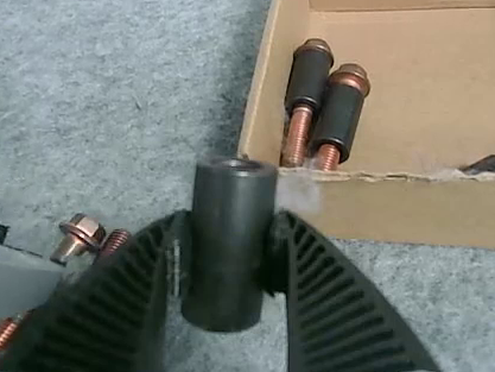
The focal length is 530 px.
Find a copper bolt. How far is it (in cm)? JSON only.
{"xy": [83, 232], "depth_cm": 21.6}
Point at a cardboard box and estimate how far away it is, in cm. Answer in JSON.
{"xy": [482, 32], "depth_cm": 28.4}
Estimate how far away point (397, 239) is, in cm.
20.8
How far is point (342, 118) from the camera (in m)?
0.236
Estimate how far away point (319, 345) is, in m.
0.087
